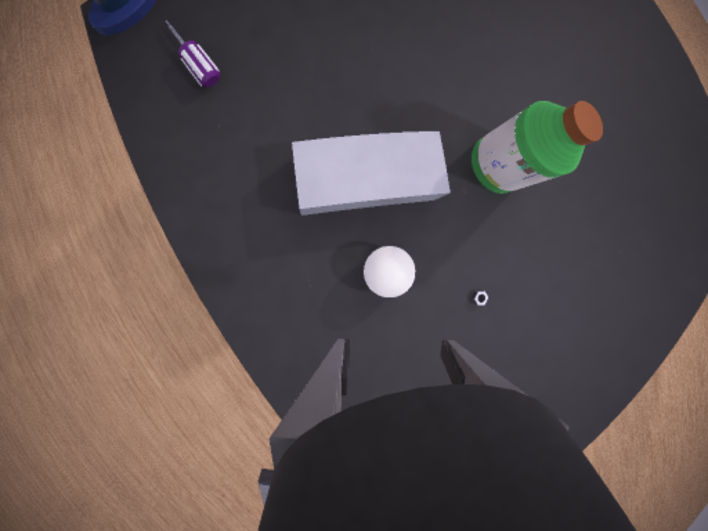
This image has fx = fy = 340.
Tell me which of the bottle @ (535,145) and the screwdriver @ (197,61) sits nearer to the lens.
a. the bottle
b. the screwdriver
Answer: a
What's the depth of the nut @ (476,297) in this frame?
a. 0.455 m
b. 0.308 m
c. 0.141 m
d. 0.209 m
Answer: b
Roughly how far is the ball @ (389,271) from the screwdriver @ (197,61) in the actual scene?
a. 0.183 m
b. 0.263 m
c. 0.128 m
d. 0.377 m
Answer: b
